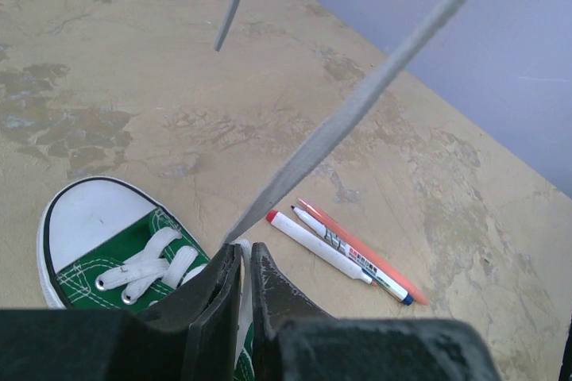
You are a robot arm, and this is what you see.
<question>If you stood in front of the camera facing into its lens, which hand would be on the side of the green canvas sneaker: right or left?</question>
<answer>right</answer>
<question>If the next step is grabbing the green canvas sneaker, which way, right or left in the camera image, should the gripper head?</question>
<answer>left</answer>
